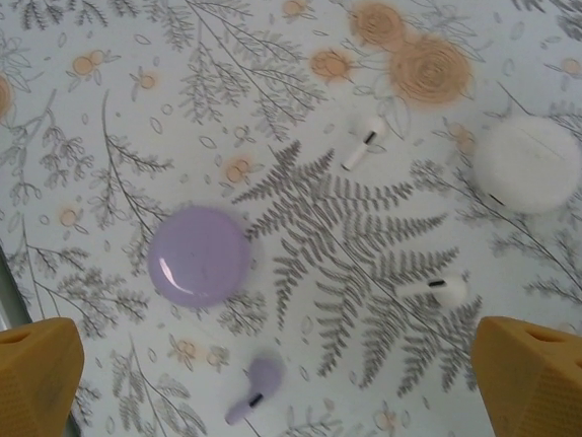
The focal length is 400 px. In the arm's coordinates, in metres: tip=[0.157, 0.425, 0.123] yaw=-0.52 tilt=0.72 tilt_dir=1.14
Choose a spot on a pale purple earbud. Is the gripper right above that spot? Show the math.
Pale purple earbud: at (259, 388)
Spot straight below the gripper: (293, 318)
Offset right in the image ≈ -0.017 m
Offset up in the image ≈ -0.033 m
Image right, in the arm's axes = (cos(yaw), sin(yaw)) = (cos(-0.52), sin(-0.52)) = (0.868, -0.497)
Image up, in the arm's axes = (-sin(yaw), cos(yaw)) = (0.497, 0.868)
Move = offset right × image right + offset up × image up = -0.017 × (0.868, -0.497) + (-0.033) × (0.497, 0.868) = (-0.031, -0.020) m
Target = tip + move = (0.157, 0.425) + (-0.031, -0.020) = (0.126, 0.405) m
Length of the move = √((-0.031)² + (-0.020)²) = 0.037 m
Lined up (within 0.02 m)? 0.037 ≥ 0.02, so no
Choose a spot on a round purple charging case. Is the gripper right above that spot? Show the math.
Round purple charging case: at (199, 256)
Spot straight below the gripper: (293, 318)
Offset right in the image ≈ -0.045 m
Offset up in the image ≈ 0.030 m
Image right, in the arm's axes = (cos(yaw), sin(yaw)) = (cos(-0.52), sin(-0.52)) = (0.868, -0.497)
Image up, in the arm's axes = (-sin(yaw), cos(yaw)) = (0.497, 0.868)
Move = offset right × image right + offset up × image up = -0.045 × (0.868, -0.497) + 0.030 × (0.497, 0.868) = (-0.024, 0.048) m
Target = tip + move = (0.157, 0.425) + (-0.024, 0.048) = (0.133, 0.473) m
Length of the move = √((-0.024)² + 0.048²) = 0.054 m
Lined up (within 0.02 m)? 0.054 ≥ 0.02, so no
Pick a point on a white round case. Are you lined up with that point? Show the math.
White round case: at (527, 164)
Spot straight below the gripper: (293, 318)
Offset right in the image ≈ 0.114 m
Offset up in the image ≈ 0.071 m
Image right, in the arm's axes = (cos(yaw), sin(yaw)) = (cos(-0.52), sin(-0.52)) = (0.868, -0.497)
Image up, in the arm's axes = (-sin(yaw), cos(yaw)) = (0.497, 0.868)
Move = offset right × image right + offset up × image up = 0.114 × (0.868, -0.497) + 0.071 × (0.497, 0.868) = (0.134, 0.005) m
Target = tip + move = (0.157, 0.425) + (0.134, 0.005) = (0.291, 0.430) m
Length of the move = √(0.134² + 0.005²) = 0.134 m
Lined up (within 0.02 m)? 0.134 ≥ 0.02, so no
